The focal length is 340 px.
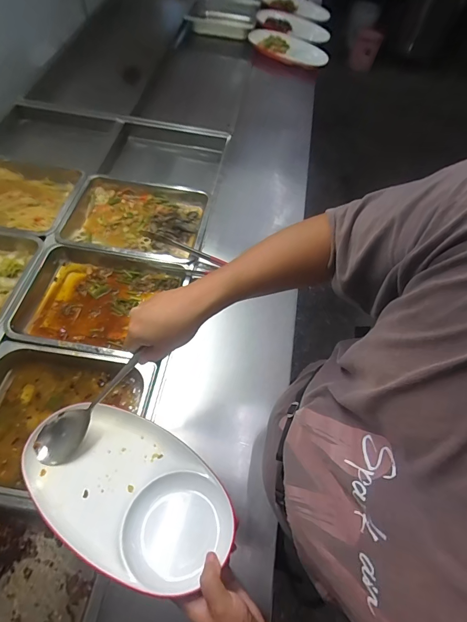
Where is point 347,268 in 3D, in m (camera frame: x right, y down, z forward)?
(0.130, -0.049, 0.395)

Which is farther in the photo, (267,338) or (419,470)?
(267,338)

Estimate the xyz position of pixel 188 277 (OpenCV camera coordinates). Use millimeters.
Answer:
(-107, -80, 811)

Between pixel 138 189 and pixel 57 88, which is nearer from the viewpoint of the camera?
pixel 138 189

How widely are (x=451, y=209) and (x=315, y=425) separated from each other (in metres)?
0.247

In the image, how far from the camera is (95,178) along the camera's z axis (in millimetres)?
956

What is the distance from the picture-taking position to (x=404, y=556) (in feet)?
0.818

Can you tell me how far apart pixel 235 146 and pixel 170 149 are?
0.903 ft

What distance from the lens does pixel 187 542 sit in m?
0.441

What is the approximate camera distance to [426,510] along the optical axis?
246 millimetres

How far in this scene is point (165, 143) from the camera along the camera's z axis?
115.4cm

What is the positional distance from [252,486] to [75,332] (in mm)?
489

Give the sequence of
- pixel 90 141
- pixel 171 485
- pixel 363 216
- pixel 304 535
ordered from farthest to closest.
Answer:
pixel 90 141 > pixel 171 485 > pixel 363 216 > pixel 304 535

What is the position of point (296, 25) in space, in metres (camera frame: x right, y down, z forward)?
(0.273, -1.236, 1.492)

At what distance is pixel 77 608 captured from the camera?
1.746ft

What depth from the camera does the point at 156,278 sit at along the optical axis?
0.831 m

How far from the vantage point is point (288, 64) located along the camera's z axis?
136.5 cm

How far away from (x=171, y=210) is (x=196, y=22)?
113.2 centimetres

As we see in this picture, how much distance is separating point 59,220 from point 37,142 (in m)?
0.507

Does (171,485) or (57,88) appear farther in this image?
(57,88)

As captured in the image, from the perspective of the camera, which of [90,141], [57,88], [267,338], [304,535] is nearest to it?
[304,535]

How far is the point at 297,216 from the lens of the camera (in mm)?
1203

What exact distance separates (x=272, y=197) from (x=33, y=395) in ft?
3.060
